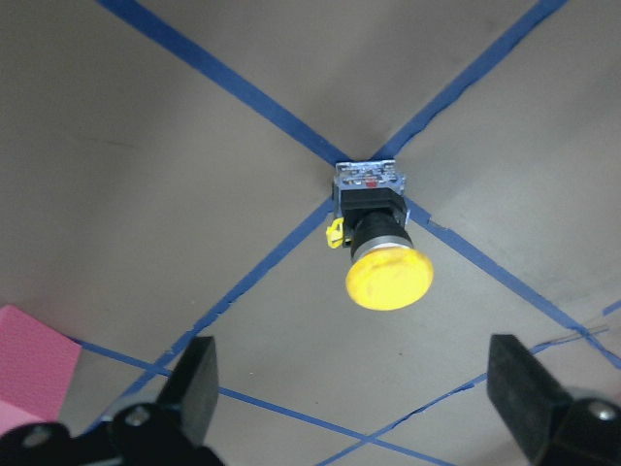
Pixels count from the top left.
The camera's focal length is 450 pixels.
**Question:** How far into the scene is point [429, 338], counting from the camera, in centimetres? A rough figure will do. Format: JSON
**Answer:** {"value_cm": 36}

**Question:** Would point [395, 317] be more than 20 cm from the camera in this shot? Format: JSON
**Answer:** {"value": true}

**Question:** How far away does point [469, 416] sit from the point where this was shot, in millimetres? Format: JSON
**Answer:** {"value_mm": 460}

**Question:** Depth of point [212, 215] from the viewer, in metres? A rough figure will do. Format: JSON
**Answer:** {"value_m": 0.26}

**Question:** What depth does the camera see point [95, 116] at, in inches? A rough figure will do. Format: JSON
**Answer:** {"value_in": 8}

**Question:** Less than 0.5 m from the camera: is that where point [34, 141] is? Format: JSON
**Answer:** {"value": true}

